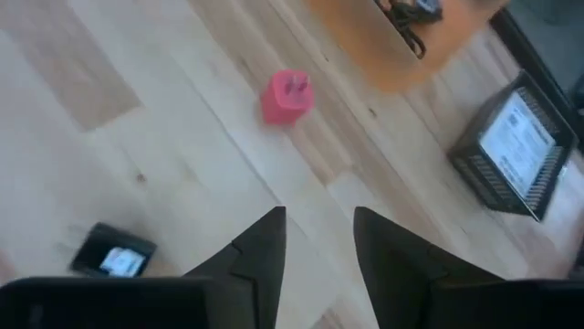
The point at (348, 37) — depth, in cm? Close to 33.4 centimeters.
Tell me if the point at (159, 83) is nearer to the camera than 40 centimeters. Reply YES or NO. YES
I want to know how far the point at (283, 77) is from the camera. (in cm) The depth is 24.6 centimeters.
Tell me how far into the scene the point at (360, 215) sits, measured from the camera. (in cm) 10.4 centimeters or so.
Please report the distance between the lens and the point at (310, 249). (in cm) 26.2 centimeters or so.
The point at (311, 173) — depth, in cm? 28.0 centimeters, roughly.
